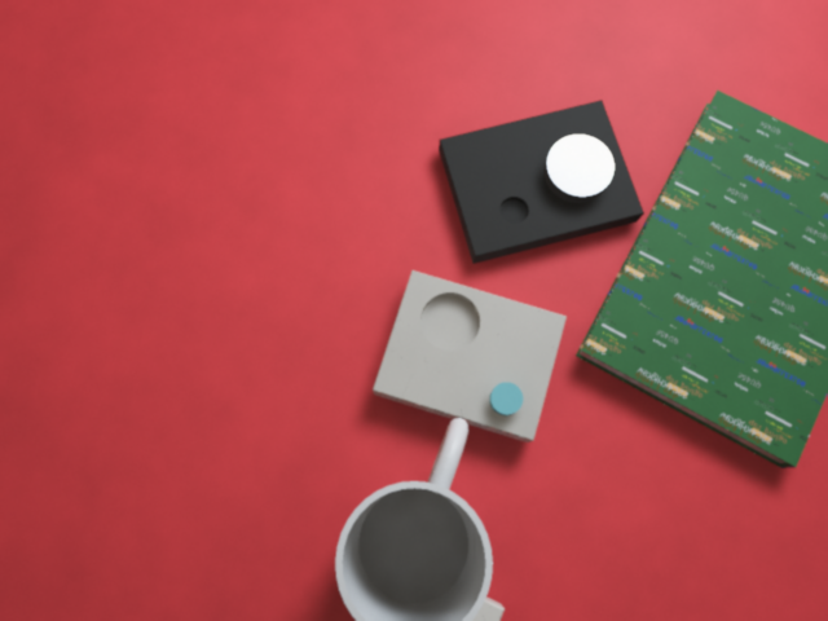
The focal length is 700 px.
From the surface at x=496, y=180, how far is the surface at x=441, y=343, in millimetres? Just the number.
111
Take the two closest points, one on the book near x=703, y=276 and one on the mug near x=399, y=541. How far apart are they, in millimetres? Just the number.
91
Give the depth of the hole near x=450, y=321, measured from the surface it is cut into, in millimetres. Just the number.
7
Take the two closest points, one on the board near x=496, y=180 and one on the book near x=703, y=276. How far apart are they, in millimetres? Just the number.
4
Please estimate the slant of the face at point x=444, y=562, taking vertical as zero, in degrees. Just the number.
90
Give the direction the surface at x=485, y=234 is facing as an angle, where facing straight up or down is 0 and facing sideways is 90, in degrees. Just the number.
0
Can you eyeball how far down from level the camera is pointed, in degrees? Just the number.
76
